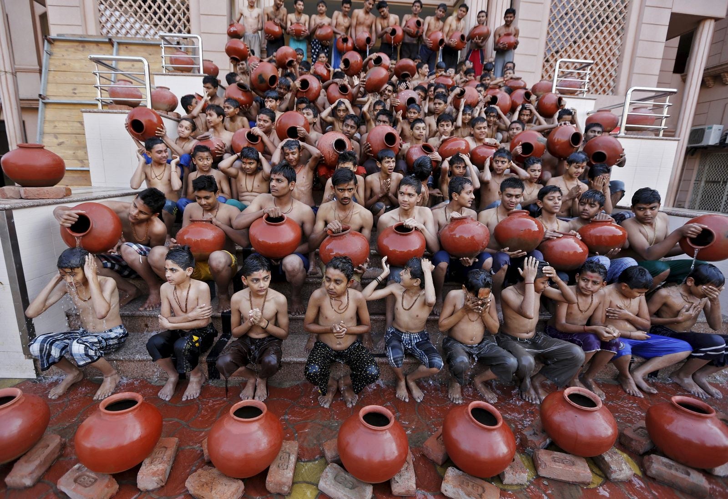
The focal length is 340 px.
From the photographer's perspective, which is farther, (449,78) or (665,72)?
(665,72)

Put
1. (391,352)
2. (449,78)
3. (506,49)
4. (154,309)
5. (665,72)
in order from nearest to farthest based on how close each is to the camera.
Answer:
(391,352) < (154,309) < (449,78) < (506,49) < (665,72)

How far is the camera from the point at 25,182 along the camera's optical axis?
12.0ft

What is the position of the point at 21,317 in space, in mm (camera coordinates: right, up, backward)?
(-3269, -647, -3283)

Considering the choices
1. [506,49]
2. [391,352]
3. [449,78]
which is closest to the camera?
[391,352]

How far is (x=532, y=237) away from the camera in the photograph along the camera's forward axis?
348cm

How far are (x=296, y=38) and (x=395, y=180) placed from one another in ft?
24.5

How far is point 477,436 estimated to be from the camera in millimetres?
2281

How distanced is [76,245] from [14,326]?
974mm

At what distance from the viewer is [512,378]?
3.24m

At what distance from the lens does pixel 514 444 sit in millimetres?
2312

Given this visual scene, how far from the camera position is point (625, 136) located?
22.9 feet

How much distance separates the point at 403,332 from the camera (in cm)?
343

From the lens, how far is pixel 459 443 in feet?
7.57

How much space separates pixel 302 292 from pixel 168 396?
1.67m

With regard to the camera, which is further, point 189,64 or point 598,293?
point 189,64

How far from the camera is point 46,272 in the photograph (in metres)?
3.49

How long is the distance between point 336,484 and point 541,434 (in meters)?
1.68

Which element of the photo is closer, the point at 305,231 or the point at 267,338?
the point at 267,338

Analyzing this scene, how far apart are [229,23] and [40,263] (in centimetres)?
961

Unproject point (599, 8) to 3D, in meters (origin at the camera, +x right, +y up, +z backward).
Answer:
(7.36, 7.51, -10.73)

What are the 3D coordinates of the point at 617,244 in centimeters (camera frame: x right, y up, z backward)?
(281, 6, -381)

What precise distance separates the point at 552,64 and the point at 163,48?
11049 mm
